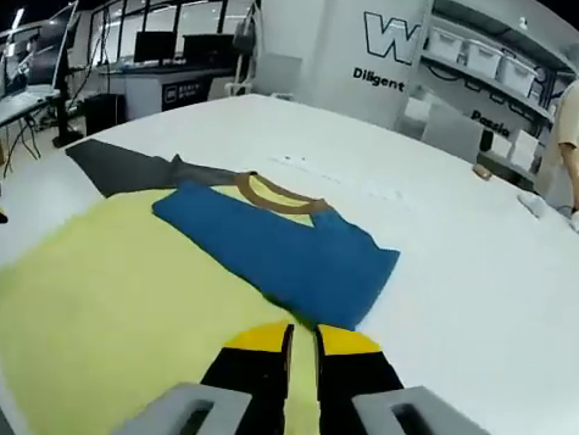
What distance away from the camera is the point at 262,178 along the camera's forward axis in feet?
1.317

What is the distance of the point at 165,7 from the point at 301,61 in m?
3.429

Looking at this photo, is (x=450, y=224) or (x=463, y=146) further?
(x=463, y=146)

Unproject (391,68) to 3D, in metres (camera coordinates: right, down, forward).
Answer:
(0.983, -1.432, 2.045)

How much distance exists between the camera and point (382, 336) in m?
0.208

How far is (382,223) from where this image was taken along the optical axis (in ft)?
1.191

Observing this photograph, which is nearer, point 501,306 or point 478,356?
point 478,356

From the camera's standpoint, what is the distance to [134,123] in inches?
22.71

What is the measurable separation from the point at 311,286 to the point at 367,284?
0.189ft

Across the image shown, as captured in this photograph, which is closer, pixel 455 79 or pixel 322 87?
pixel 455 79

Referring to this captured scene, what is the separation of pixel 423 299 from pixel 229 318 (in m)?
0.205

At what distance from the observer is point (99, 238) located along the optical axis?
0.790 feet

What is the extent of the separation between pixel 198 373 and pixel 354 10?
2.839 m

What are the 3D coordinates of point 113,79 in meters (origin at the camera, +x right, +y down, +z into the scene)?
(-1.746, -1.329, 1.825)

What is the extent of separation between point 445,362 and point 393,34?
2660 mm

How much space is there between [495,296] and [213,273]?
1.179ft

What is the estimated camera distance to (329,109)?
250.1 cm

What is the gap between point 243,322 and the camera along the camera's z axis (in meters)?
0.203

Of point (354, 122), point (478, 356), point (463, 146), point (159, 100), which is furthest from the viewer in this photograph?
point (159, 100)

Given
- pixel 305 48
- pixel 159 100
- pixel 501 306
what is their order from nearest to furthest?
pixel 501 306
pixel 159 100
pixel 305 48

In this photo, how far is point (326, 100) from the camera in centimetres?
246.5

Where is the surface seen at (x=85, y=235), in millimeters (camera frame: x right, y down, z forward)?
(-245, 24, 238)

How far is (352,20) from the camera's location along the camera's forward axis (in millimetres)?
1931
